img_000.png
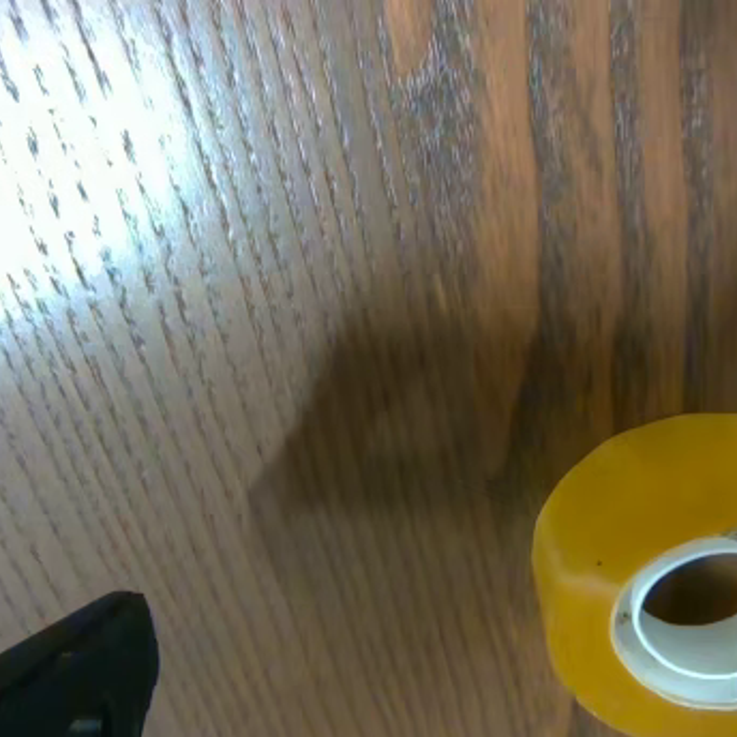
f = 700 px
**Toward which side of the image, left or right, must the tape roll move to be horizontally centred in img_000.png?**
Left.

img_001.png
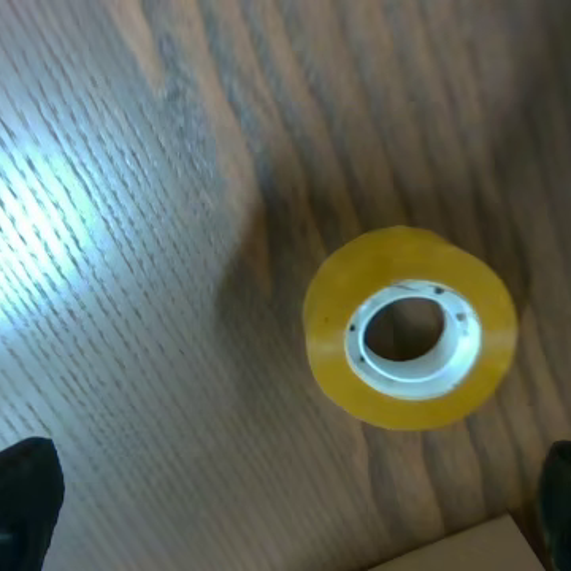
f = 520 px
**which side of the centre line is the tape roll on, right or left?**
Right.

